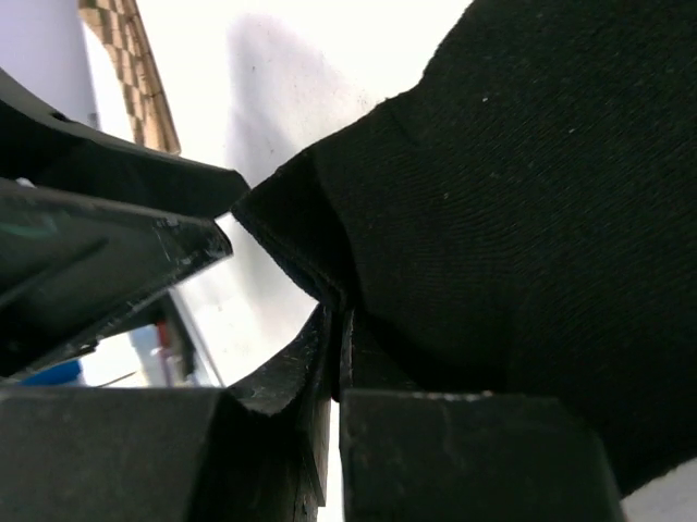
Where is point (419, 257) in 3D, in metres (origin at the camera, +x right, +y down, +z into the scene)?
(0.015, 0.000, 0.103)

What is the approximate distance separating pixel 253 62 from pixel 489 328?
0.142 metres

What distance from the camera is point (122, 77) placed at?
32.4cm

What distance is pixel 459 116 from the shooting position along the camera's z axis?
0.085 m

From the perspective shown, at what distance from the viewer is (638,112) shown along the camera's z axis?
0.201ft

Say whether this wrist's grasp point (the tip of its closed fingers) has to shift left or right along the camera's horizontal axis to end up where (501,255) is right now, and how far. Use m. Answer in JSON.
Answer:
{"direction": "right", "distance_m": 0.033}

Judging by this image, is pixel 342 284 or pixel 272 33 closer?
pixel 342 284

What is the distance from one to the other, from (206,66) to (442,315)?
18.1 centimetres

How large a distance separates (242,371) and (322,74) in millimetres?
223

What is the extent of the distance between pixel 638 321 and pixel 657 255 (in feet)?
0.034

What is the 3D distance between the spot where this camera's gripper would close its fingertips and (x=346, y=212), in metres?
0.041

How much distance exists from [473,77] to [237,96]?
5.49 inches

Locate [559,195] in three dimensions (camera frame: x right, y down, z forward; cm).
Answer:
(3.4, -1.1, 7.2)

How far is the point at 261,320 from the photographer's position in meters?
0.239

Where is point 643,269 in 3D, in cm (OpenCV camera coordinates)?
(4.3, 0.2, 6.3)

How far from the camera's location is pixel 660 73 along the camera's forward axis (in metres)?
0.058

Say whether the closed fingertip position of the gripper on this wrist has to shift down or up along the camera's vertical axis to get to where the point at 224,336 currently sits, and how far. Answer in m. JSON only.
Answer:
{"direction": "down", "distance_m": 0.038}

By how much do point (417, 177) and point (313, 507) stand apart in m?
0.072

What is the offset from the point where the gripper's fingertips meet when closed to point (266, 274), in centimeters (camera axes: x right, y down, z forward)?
(-4.1, -1.1, 6.7)

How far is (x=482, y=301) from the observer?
0.295 feet

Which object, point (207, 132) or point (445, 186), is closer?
point (445, 186)

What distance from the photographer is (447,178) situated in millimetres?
90

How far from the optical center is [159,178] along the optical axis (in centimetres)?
17.2

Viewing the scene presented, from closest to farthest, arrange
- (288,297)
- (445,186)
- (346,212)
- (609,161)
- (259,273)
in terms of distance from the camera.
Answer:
(609,161) < (445,186) < (346,212) < (288,297) < (259,273)

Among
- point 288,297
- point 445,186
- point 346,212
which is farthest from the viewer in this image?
point 288,297

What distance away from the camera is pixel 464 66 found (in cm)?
8.2

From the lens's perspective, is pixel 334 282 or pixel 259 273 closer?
pixel 334 282
